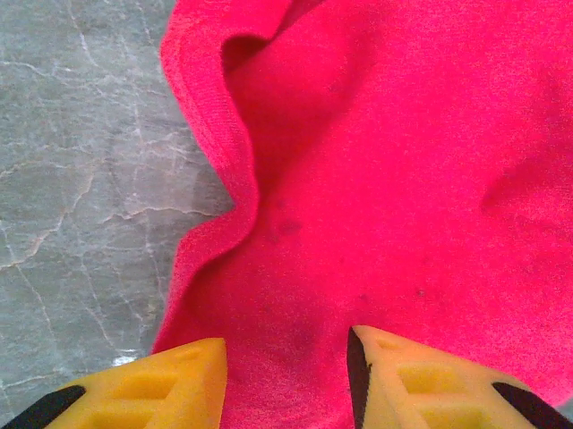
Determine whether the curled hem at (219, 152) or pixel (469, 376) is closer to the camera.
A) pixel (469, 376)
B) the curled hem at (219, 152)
A
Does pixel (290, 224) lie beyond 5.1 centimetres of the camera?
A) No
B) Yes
B
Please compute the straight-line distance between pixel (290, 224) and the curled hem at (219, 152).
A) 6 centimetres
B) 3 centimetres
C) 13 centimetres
B
